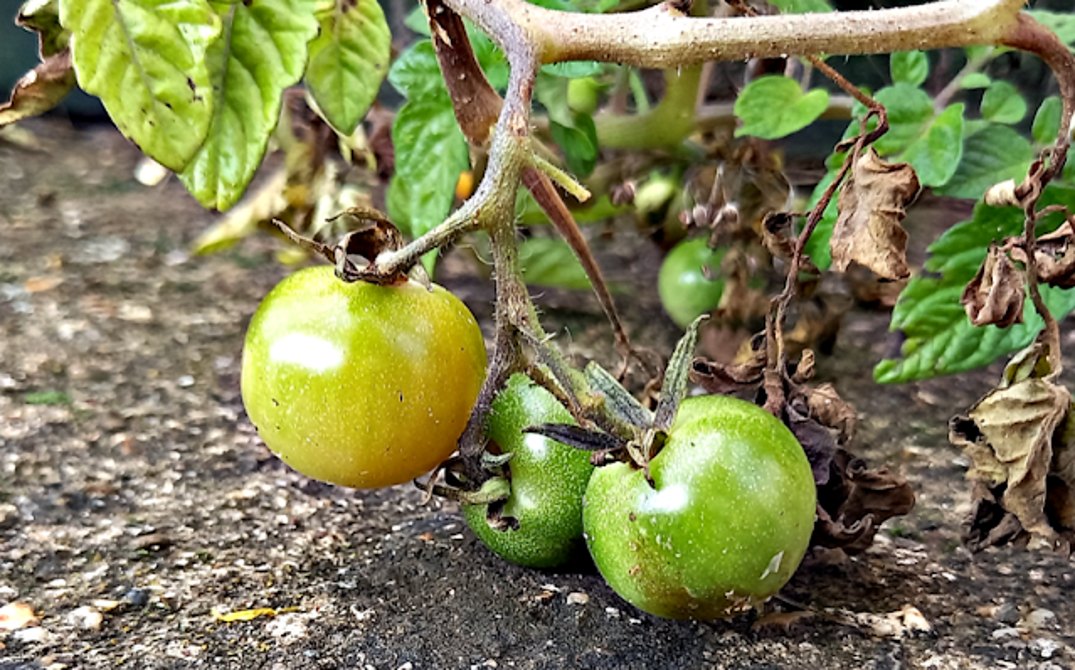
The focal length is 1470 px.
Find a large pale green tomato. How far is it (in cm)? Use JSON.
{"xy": [360, 377], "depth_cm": 25.2}
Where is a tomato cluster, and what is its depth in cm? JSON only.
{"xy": [556, 504], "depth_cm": 25.7}
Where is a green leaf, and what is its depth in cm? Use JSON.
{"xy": [428, 160], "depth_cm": 31.6}
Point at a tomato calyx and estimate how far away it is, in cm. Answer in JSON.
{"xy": [630, 413], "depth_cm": 24.4}
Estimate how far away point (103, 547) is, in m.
0.283
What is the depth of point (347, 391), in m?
0.252
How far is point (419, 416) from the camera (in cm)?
25.6
